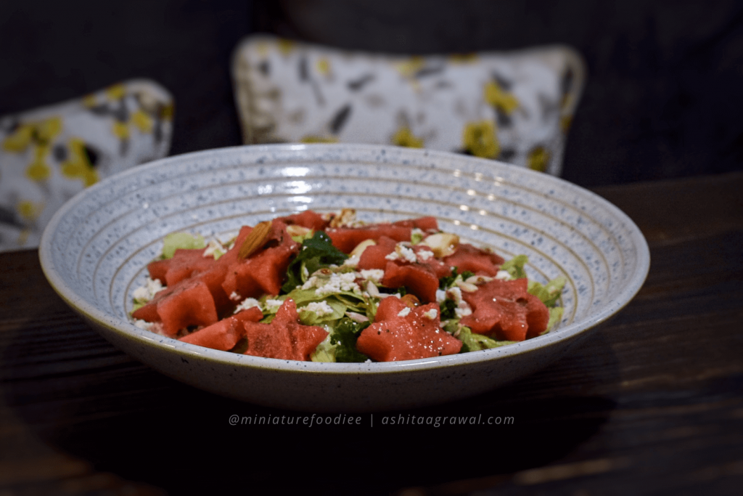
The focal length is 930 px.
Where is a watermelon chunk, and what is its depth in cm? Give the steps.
Location: (405, 333)
Endpoints: (361, 332), (461, 341)
Size in pixels = √((461 - 361)² + (341 - 332)²) = 100 px
True size ≈ 4.2 cm
Depth = focal length · true size / size in pixels = 930 · 4.2 / 100 = 39.1 cm
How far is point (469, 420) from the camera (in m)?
0.394
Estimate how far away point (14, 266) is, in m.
0.514
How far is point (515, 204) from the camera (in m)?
0.524
